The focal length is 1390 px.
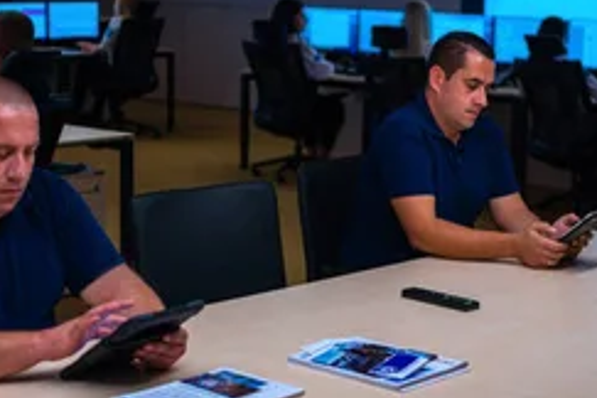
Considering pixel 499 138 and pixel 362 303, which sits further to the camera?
pixel 499 138

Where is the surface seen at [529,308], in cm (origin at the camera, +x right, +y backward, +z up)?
(56, -336, -27)

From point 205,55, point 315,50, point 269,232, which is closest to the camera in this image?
point 269,232

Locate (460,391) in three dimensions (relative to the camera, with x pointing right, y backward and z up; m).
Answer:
(0.31, -2.68, -0.37)

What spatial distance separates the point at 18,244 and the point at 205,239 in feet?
3.26

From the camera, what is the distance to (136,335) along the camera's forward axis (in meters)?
2.64

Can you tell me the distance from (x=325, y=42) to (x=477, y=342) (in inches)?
312

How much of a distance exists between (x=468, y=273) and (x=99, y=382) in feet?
4.38

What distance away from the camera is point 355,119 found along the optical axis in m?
10.5

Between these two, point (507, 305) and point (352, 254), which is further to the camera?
point (352, 254)

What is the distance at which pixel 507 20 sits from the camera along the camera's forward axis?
9537 millimetres

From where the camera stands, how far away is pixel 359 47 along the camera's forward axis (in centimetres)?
1063

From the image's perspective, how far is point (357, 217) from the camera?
13.6 feet

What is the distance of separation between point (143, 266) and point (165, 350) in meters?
1.00

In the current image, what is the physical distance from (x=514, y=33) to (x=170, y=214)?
239 inches

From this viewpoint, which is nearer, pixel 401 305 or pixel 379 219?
pixel 401 305

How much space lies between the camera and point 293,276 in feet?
21.7

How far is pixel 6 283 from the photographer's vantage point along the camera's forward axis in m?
2.93

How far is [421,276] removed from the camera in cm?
369

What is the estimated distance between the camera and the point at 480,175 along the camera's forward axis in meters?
4.22

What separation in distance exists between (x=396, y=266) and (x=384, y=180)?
313 millimetres

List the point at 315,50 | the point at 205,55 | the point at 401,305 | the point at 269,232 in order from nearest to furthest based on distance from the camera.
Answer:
1. the point at 401,305
2. the point at 269,232
3. the point at 315,50
4. the point at 205,55

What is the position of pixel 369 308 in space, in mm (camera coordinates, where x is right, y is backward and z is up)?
(171, -3339, -262)
